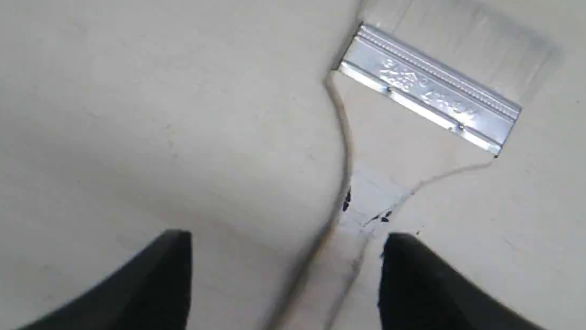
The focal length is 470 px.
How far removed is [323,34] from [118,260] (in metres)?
0.15

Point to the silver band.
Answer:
(427, 95)

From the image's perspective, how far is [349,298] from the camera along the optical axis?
9.69 inches

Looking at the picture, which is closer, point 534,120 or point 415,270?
point 415,270

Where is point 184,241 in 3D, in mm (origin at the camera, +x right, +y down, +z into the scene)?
(-25, 18, 111)

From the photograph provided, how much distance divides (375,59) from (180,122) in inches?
4.08

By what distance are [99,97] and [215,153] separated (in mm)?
64

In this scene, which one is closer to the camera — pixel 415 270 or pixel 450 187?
pixel 415 270

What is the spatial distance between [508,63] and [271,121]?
0.12 m

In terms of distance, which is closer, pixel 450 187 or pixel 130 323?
pixel 130 323

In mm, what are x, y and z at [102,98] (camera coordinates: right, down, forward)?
(-95, -33, 236)

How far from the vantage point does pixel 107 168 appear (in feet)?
0.77

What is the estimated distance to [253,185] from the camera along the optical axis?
0.796 feet

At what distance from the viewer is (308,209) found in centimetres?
24.5

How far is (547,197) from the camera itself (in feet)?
0.83

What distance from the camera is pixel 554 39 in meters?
0.26

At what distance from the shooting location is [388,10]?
24.6 centimetres

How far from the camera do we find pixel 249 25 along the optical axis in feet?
0.80
